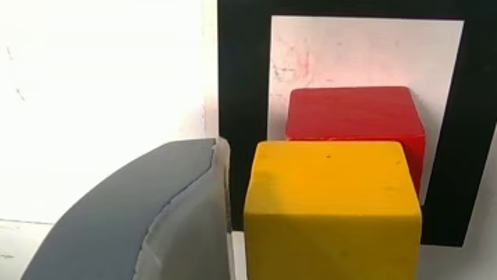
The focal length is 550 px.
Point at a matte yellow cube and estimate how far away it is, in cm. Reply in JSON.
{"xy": [332, 211], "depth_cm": 12.5}
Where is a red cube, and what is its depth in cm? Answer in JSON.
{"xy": [336, 113], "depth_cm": 17.1}
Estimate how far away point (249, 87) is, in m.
0.19
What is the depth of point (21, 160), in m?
0.22
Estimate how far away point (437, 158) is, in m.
0.20
